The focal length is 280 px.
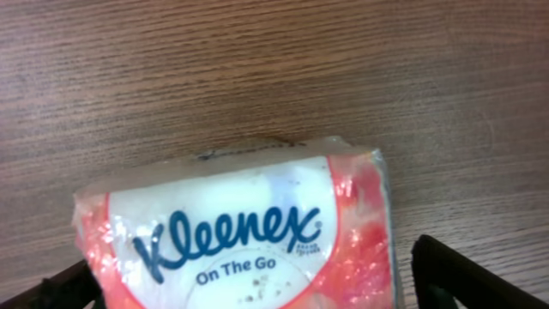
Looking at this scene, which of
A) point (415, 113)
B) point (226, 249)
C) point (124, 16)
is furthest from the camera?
point (415, 113)

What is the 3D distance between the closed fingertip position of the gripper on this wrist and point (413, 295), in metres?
0.14

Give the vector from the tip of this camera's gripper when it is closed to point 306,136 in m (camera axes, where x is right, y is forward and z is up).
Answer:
(0.019, 0.061, 0.044)

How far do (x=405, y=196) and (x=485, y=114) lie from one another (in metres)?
0.07

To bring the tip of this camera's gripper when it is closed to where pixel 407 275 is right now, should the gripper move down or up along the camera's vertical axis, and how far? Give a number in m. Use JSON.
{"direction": "down", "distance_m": 0.044}

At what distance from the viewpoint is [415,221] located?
17.3 centimetres

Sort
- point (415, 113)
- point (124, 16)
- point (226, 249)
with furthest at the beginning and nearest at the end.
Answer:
point (415, 113)
point (124, 16)
point (226, 249)

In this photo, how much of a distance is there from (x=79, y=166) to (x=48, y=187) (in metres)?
0.02

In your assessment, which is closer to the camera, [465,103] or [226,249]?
[226,249]

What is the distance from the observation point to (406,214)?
172 mm

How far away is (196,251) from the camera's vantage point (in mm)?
62

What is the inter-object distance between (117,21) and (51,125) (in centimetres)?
6.4

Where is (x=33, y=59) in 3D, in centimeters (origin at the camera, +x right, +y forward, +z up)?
(-12.1, 13.8, 4.8)

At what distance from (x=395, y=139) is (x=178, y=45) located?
0.431 ft

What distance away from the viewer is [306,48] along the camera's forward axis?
151mm

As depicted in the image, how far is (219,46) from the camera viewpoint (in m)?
0.15

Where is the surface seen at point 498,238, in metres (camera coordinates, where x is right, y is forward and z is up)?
(0.147, 0.181, -0.055)

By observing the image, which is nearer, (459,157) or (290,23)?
(290,23)

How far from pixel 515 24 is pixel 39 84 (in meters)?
0.26

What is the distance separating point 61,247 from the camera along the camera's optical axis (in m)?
0.15

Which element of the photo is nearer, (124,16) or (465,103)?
(124,16)

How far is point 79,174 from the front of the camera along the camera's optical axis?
0.15 m

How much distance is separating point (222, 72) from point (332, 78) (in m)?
0.06

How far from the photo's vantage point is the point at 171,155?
0.15m

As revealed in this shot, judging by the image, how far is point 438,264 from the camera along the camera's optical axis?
80 millimetres

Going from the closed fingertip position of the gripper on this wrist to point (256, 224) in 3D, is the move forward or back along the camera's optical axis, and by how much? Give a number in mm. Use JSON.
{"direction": "back", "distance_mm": 33}

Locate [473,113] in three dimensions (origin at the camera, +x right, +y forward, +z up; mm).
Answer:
(120, 166, 25)
